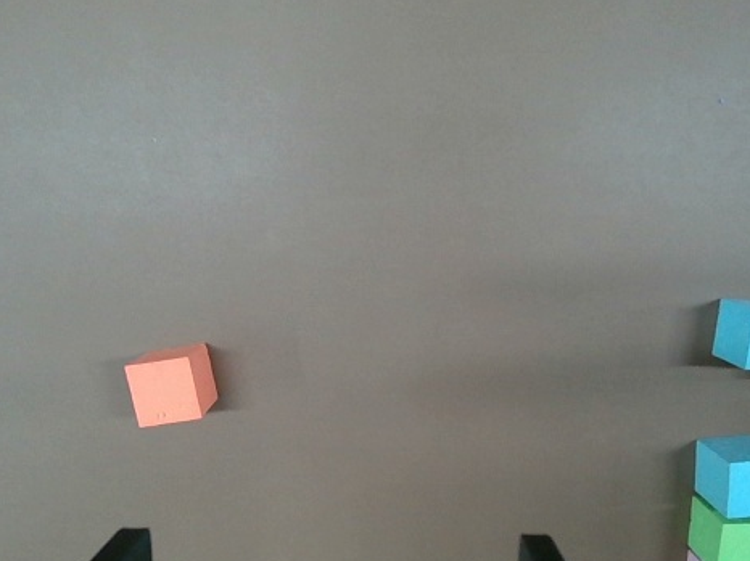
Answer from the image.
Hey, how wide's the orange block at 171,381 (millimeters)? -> 77
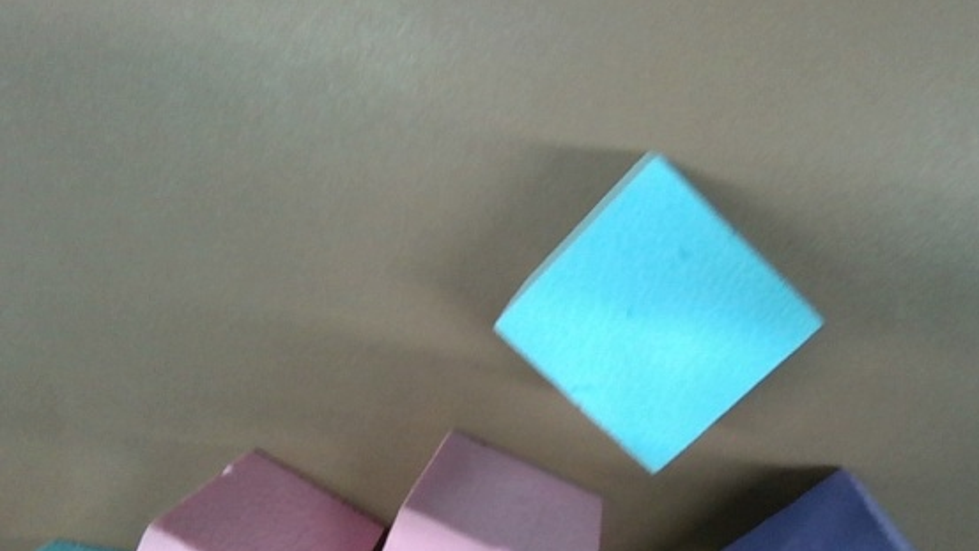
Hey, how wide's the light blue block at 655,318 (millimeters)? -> 59
